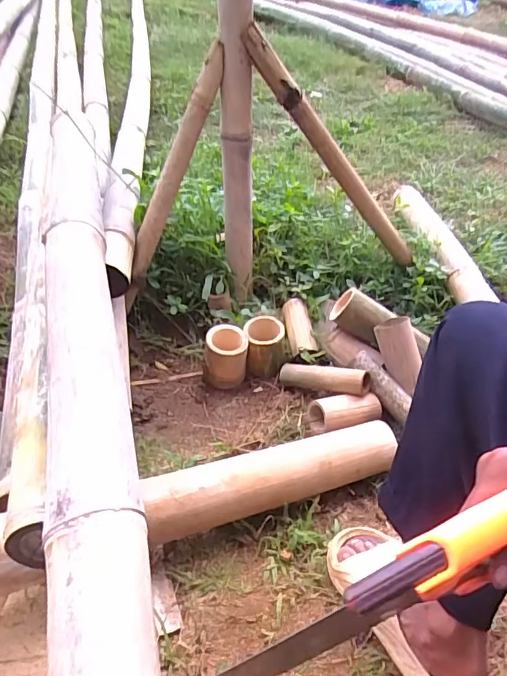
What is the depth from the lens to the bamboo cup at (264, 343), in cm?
99.0
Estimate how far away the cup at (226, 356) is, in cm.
94.2
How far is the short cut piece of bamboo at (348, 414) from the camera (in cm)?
89.2
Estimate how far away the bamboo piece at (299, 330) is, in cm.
104.6
